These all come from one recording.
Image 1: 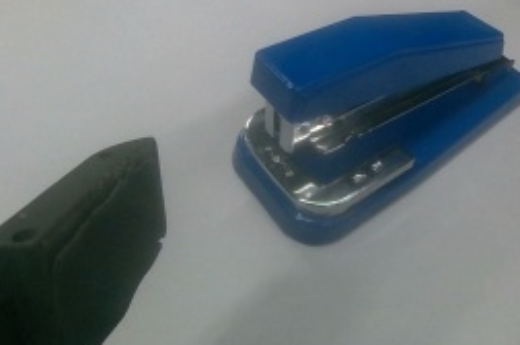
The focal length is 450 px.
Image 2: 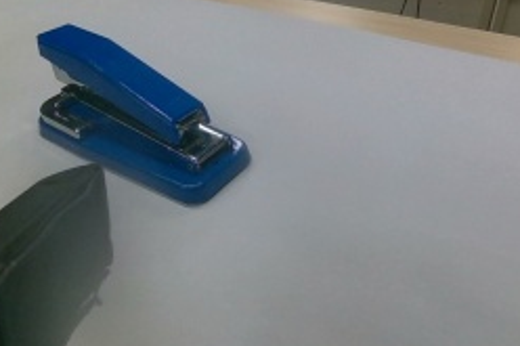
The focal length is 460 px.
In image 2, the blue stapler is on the left.
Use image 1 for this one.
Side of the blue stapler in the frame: right.
